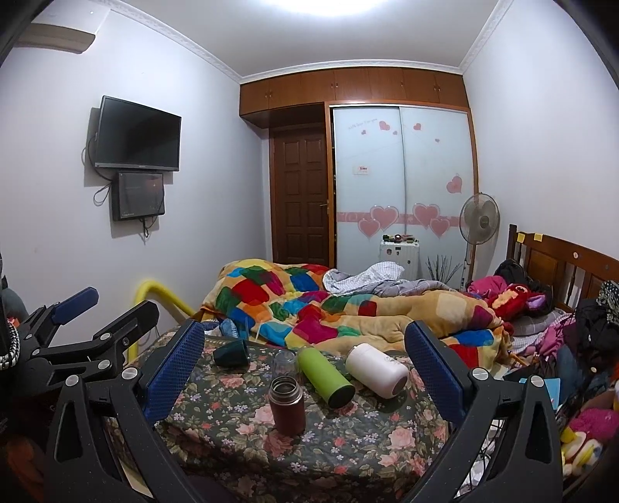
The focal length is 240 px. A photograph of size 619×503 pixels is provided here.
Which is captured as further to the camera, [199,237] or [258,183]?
[258,183]

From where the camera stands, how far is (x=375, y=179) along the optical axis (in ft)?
7.34

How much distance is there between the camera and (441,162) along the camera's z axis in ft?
6.50

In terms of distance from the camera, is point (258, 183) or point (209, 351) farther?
point (258, 183)

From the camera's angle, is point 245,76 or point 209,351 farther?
point 245,76

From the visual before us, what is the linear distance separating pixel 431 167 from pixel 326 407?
7.736 feet

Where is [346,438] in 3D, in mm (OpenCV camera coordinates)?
(84, 344, 347)

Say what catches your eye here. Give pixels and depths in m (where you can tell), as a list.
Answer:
- white bottle (376,370): 0.442 m
- brown flask (286,406): 0.336 m
- wooden headboard (561,259)
- floral-clothed table (360,437): 0.345 m
- dark green cup (231,354): 0.557 m
- green bottle (325,376): 0.459 m

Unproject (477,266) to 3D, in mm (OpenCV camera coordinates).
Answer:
(1809, 104, 1980)

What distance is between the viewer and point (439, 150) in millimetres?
1954

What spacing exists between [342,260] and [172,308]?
1.71 meters

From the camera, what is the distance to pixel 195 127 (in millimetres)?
1731

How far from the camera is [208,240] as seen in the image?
2108mm

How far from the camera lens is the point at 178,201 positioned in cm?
168.4

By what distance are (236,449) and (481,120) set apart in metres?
2.77

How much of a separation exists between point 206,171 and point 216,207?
371mm

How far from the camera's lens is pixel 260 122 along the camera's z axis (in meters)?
2.74

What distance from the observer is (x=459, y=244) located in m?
2.08
